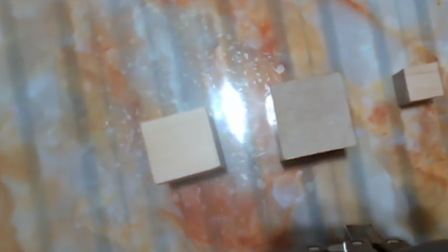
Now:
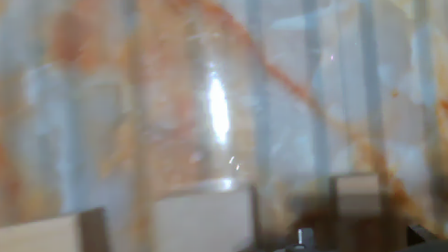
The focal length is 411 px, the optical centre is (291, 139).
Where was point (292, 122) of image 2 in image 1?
[356, 34]
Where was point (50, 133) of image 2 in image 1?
[159, 60]
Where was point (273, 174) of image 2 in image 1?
[345, 78]
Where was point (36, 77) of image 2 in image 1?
[142, 14]
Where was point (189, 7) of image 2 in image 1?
out of view
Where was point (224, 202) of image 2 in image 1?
[322, 83]
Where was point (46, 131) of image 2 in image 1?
[156, 58]
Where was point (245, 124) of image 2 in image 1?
[317, 39]
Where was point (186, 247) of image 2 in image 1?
[297, 121]
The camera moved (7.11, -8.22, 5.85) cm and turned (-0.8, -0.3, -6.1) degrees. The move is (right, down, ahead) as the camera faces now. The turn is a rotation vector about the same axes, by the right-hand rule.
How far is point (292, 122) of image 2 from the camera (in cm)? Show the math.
In image 1: (356, 34)
Lens distortion: small
With the camera's turn undone = (356, 34) rotated by (0.8, 0.3, 6.1) degrees = (370, 35)
Parallax in y = 35 - 122 = -87 px
Pixels from centre = 35 - 139 = -104 px
Depth = (focal length · move down - pixels from centre · move ahead) / parallax = (411 · (-8.22) - (-104) · 5.85) / (-87) = (-3378.42 - (-608.4)) / (-87) = -2770.02 / (-87) = 31.8 cm
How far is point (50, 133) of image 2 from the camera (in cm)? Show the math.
In image 1: (159, 60)
Lens distortion: small
With the camera's turn undone = (159, 60) rotated by (0.8, 0.3, 6.1) degrees = (170, 41)
Parallax in x = 170 - 50 = 120 px
Pixels from centre = 170 - 291 = -121 px
Depth = (focal length · move right - pixels from centre · move ahead) / parallax = (411 · 7.11 - (-121) · 5.85) / 120 = (2922.21 - (-707.85)) / 120 = 3630.06 / 120 = 30.3 cm
